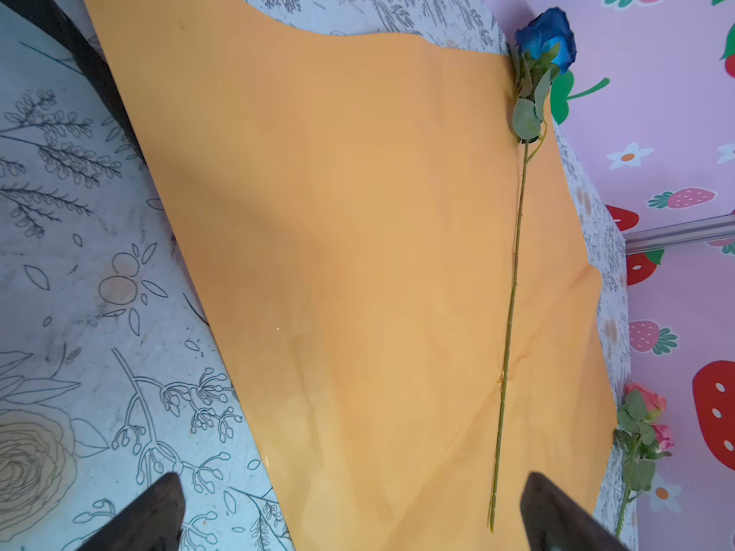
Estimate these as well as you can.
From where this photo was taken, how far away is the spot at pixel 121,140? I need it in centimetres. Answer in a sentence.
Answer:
From the viewpoint of this photo, the spot at pixel 121,140 is 14.3 cm away.
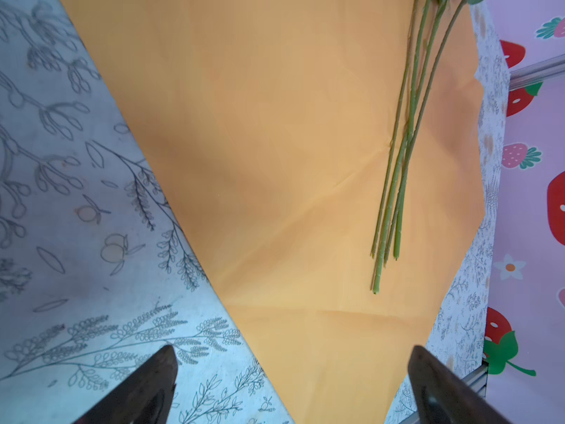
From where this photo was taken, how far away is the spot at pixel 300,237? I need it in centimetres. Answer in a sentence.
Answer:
From the viewpoint of this photo, the spot at pixel 300,237 is 18.8 cm away.
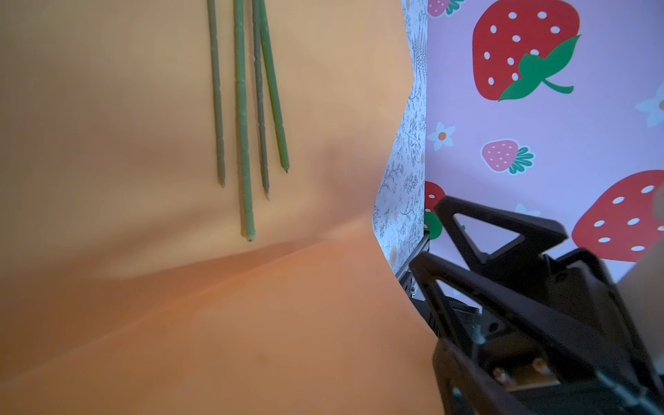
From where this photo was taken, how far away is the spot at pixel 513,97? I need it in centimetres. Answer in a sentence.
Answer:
From the viewpoint of this photo, the spot at pixel 513,97 is 49.4 cm away.
